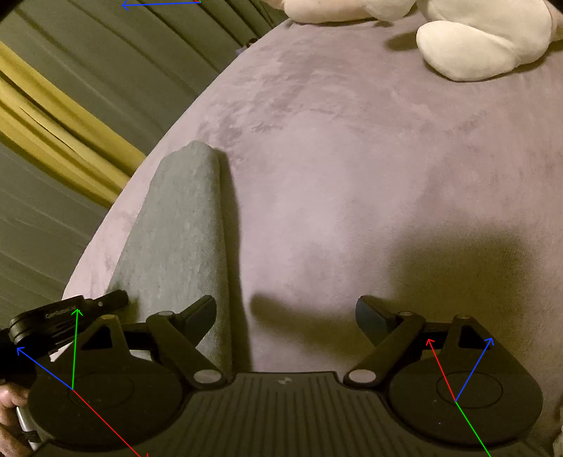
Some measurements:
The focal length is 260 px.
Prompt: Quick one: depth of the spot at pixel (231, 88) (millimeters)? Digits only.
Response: 374

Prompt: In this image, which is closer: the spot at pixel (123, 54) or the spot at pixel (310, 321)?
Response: spot at pixel (310, 321)

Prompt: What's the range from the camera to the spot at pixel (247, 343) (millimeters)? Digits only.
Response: 178

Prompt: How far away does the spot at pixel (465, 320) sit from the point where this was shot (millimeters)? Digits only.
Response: 76

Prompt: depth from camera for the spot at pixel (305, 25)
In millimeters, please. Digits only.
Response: 357

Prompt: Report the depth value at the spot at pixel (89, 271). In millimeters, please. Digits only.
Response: 398

